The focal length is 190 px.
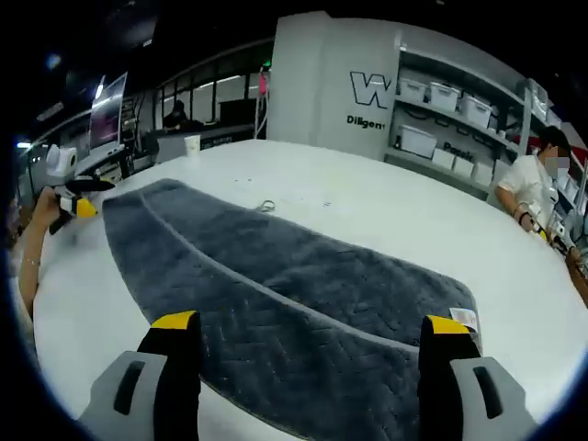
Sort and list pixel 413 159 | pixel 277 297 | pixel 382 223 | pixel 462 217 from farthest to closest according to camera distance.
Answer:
1. pixel 413 159
2. pixel 462 217
3. pixel 382 223
4. pixel 277 297

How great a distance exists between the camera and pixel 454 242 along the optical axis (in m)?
0.29

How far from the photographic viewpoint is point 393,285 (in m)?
0.20

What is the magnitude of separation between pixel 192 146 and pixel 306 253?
28.04 inches

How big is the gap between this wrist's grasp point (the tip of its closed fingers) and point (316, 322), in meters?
0.04

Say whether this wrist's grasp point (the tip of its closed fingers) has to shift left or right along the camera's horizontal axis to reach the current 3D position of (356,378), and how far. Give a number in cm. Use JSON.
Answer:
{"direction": "right", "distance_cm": 2.9}

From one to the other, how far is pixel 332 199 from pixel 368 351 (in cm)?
29.9

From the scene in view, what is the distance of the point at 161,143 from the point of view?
2039 millimetres

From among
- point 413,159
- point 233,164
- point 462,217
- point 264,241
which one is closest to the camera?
point 264,241

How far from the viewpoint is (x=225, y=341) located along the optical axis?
0.13 m

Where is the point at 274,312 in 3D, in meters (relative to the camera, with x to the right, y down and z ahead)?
(-0.027, 0.075, 0.162)

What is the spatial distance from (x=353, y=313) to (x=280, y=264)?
0.10 m

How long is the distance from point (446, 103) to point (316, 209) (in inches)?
73.42

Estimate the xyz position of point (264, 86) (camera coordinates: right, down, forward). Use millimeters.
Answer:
(-538, -1914, 2054)

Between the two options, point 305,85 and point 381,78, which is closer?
point 381,78

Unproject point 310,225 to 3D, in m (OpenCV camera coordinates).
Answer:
(0.010, -0.006, 0.296)

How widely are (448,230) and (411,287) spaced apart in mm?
238

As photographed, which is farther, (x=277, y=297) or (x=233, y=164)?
(x=233, y=164)

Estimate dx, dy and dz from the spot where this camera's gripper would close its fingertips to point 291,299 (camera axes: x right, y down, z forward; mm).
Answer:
(-23, 12, 50)

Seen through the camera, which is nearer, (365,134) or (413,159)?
(413,159)

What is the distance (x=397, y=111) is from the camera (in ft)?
6.07

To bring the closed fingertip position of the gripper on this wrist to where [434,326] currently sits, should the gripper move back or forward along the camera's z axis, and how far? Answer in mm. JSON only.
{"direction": "back", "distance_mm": 50}

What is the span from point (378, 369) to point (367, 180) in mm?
494

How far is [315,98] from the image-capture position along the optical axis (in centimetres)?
209.6

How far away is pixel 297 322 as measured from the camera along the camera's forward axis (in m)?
0.16

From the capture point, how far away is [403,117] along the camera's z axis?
1.85 m

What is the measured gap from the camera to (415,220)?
0.35 meters
